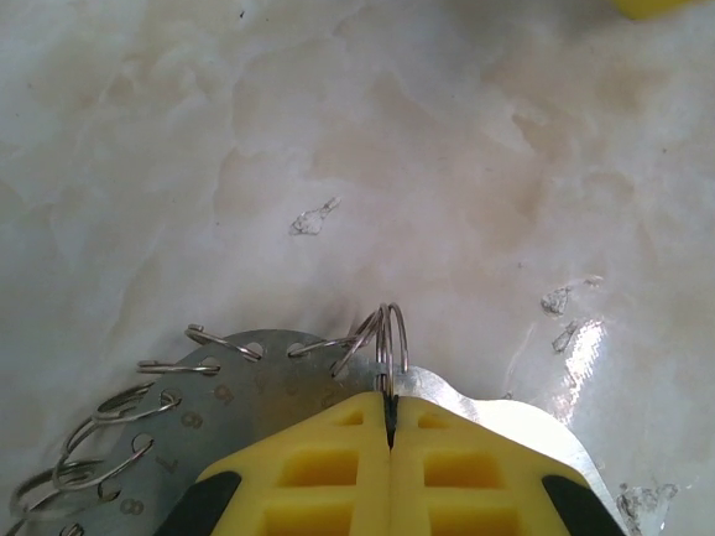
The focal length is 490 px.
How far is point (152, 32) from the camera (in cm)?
14.6
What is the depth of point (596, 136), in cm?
15.9
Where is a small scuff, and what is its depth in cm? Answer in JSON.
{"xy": [309, 223], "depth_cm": 13.5}
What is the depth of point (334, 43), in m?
0.155
